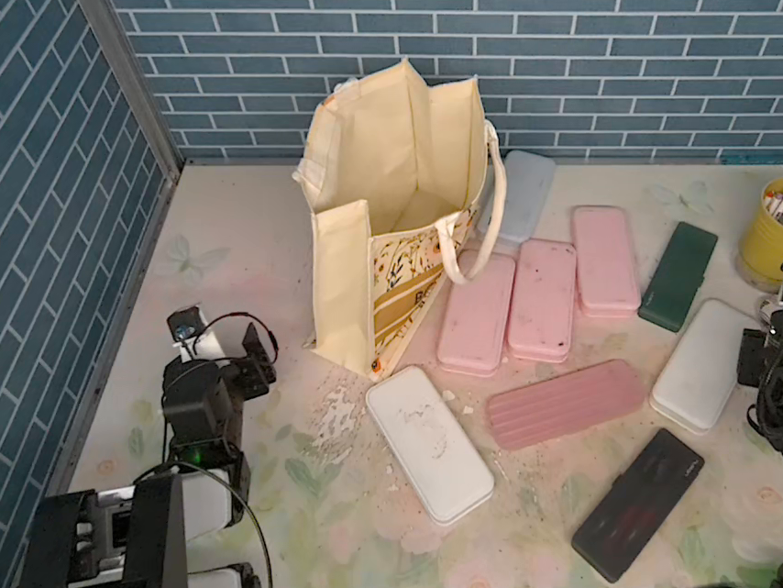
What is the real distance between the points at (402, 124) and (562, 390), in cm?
45.2
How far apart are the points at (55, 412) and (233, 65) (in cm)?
57.9
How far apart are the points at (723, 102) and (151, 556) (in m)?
1.07
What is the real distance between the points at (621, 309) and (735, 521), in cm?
31.6
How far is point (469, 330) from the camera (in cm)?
97.8
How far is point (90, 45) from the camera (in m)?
1.02
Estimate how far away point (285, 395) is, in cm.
94.7
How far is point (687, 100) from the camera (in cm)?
116.3
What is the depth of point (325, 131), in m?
0.89
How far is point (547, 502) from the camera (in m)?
0.86
